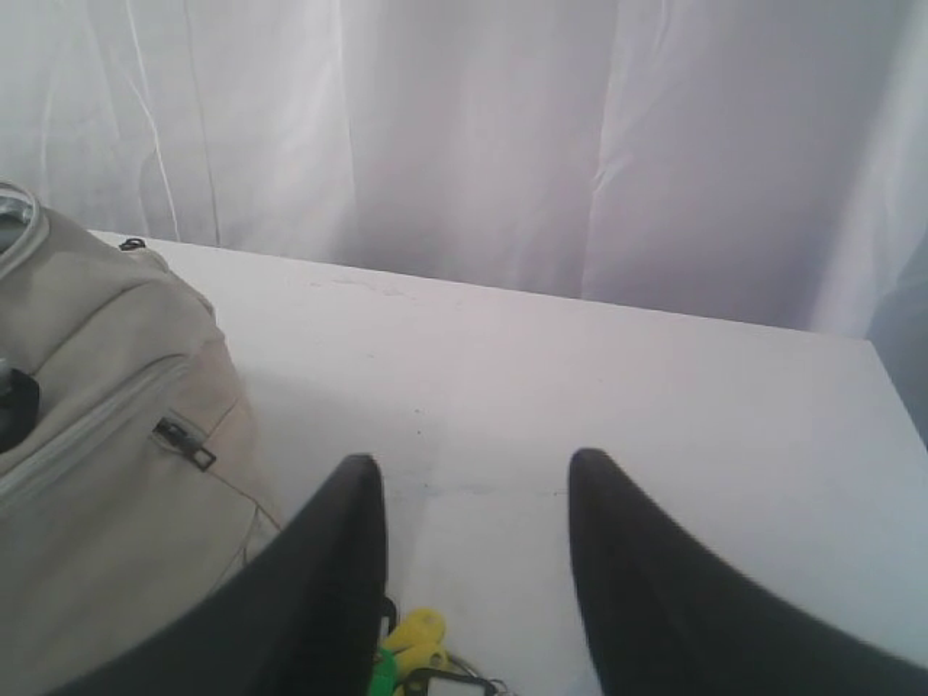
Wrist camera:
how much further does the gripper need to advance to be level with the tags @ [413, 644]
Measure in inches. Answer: Approx. 7.7 inches.
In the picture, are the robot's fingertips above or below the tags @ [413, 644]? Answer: Above.
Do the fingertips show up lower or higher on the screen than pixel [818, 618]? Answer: Higher.
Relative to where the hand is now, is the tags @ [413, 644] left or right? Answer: Left.
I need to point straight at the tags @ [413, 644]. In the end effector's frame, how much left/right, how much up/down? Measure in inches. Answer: Left 1.0 inches, down 8.7 inches.
